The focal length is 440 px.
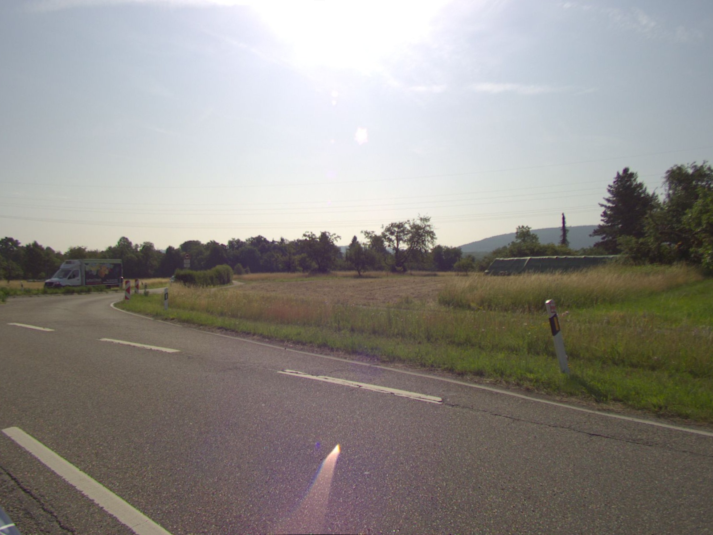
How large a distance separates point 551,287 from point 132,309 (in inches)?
674

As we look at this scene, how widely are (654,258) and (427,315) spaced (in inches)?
1214

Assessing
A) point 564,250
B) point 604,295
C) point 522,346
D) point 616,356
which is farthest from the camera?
point 564,250

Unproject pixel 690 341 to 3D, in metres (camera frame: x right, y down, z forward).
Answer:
(5.26, 1.14, 7.47)

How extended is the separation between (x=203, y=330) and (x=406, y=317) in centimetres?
561

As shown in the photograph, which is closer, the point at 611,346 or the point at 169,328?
the point at 611,346

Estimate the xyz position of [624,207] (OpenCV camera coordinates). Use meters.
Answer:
(45.55, -10.01, 79.73)

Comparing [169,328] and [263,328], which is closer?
[263,328]

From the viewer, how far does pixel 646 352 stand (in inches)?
290

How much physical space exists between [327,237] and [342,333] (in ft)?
205

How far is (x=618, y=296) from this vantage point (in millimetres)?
19602

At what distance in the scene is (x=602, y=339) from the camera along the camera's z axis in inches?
356

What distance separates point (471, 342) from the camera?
8931 mm

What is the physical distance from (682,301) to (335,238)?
56.1 metres

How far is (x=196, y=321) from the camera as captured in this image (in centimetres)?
1354

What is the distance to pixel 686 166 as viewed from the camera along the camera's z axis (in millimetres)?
34685

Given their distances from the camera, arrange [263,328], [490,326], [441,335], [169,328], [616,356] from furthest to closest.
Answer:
[169,328] → [263,328] → [490,326] → [441,335] → [616,356]

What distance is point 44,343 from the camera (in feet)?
29.8

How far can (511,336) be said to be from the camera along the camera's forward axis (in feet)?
30.5

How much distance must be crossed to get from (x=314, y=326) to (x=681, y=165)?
114 ft

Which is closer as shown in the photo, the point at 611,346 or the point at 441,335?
the point at 611,346

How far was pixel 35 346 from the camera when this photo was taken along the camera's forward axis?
8.55 meters

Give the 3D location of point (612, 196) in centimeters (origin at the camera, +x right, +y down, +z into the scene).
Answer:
(4374, -1186, 7993)
